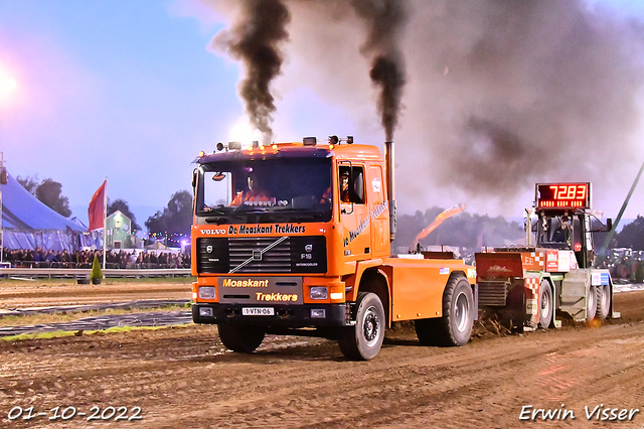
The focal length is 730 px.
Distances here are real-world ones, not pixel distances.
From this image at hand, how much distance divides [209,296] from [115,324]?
6403 millimetres

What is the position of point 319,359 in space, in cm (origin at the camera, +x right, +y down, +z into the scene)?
(-4, 237, 1204)

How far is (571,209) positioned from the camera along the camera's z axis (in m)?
23.0

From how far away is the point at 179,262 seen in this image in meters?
50.6

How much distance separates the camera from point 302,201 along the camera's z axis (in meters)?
11.2

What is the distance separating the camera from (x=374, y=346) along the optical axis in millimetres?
12016

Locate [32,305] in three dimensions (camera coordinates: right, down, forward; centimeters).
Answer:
(-897, 282, 2270)

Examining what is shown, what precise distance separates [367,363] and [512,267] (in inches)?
278

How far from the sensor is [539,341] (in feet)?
49.5

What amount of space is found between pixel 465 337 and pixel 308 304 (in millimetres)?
4761

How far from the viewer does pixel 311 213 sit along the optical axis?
11.1 meters

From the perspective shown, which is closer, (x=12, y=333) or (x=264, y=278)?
(x=264, y=278)

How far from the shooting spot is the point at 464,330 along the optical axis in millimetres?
14680

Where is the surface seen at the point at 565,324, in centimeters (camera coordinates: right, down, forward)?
(660, 299, 1988)

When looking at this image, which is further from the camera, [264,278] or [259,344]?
[259,344]

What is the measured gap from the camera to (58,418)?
24.0 feet

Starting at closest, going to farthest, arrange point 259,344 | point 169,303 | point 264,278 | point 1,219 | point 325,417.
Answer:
point 325,417
point 264,278
point 259,344
point 169,303
point 1,219

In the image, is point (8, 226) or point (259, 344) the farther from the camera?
point (8, 226)

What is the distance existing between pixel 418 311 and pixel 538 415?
17.9ft

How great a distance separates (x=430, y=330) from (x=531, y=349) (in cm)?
194

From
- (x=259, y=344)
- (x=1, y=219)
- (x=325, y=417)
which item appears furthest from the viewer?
(x=1, y=219)

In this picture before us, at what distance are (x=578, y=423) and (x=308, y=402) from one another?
9.45 ft

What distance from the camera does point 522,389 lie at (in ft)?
30.3
